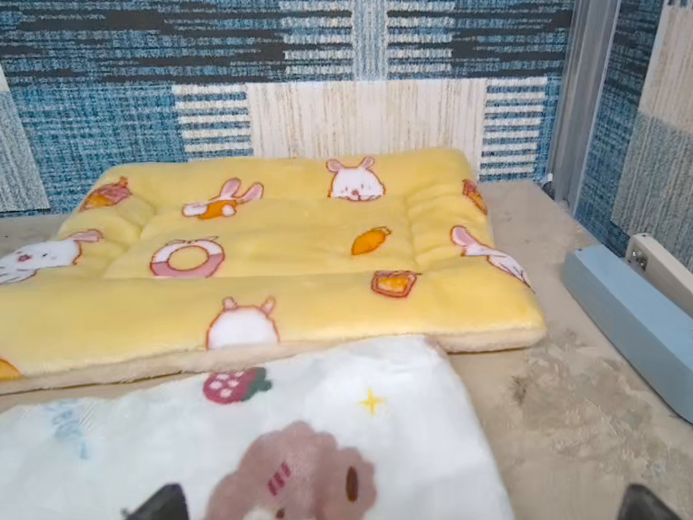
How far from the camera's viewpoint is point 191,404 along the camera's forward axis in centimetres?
23.2

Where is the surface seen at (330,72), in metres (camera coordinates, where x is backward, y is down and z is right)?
(-0.475, -0.178, -0.013)

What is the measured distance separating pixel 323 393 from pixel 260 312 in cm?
7.4

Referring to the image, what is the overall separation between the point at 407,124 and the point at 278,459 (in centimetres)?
38.1

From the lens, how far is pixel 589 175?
0.49 m

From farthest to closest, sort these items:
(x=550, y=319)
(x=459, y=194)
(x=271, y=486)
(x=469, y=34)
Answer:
1. (x=469, y=34)
2. (x=459, y=194)
3. (x=550, y=319)
4. (x=271, y=486)

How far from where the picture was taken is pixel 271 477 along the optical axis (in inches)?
7.94

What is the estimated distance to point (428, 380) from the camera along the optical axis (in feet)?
0.75

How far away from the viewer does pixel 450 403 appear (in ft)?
0.72

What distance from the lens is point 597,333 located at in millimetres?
299

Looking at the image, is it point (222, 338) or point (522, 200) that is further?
point (522, 200)

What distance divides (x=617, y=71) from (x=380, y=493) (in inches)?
17.35

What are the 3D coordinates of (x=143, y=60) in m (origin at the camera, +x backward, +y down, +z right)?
(-0.464, -0.177, -0.188)

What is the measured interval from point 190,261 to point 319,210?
118 millimetres

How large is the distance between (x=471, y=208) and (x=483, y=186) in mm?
135

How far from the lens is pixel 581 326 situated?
30.6cm

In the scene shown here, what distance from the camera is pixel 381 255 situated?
0.34 meters

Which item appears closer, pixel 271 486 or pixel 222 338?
pixel 271 486

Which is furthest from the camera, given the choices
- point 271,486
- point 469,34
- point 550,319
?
point 469,34

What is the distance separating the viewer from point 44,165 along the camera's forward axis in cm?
50.4

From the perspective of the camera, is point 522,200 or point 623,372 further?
point 522,200

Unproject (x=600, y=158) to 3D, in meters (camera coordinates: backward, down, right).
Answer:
(-0.470, -0.103, 0.279)

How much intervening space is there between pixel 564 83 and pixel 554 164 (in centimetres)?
8.3
